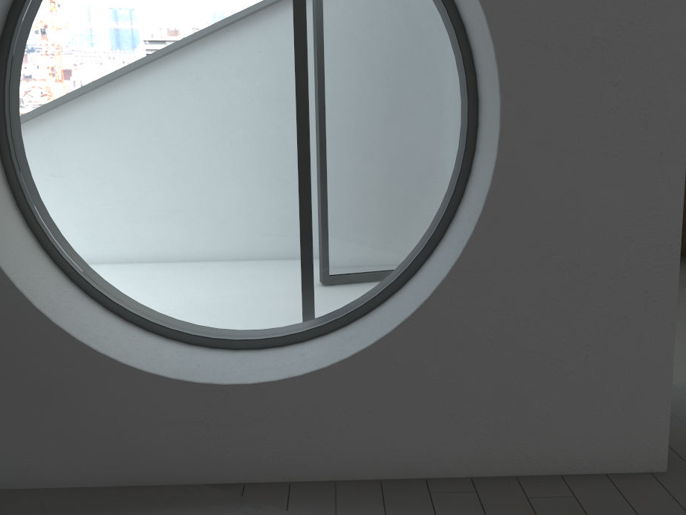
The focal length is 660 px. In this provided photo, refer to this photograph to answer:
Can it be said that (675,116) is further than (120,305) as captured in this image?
No

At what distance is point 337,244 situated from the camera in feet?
160

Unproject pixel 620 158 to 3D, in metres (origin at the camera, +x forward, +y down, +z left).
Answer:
(1.77, -0.27, -0.75)

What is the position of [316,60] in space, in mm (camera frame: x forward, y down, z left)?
(37175, -11164, 1486)

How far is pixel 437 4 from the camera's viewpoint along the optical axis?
59.9 ft

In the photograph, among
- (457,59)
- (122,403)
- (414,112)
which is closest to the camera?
(122,403)

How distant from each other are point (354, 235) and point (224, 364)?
1846 inches

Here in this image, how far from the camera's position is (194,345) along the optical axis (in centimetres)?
212

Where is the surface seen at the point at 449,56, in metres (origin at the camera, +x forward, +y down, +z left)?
(46.58, -14.29, -7.60)

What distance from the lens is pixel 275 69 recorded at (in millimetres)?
21456

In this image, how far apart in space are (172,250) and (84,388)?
2045 cm

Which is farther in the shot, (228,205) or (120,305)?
(228,205)

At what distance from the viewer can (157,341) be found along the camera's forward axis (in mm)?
2067

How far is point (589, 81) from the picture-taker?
5.68 ft

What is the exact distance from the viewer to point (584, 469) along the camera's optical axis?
1.95m

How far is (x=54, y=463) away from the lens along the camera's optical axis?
1.92 m

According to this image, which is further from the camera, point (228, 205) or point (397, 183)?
point (397, 183)

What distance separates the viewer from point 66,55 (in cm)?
3029

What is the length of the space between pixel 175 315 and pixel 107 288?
2436mm

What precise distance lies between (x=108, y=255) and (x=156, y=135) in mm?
4156

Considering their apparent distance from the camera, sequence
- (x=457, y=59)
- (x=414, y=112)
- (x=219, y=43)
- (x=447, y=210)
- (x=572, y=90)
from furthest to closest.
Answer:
(x=414, y=112), (x=219, y=43), (x=457, y=59), (x=447, y=210), (x=572, y=90)

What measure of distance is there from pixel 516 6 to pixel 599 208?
0.58 metres

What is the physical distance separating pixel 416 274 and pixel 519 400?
474 mm
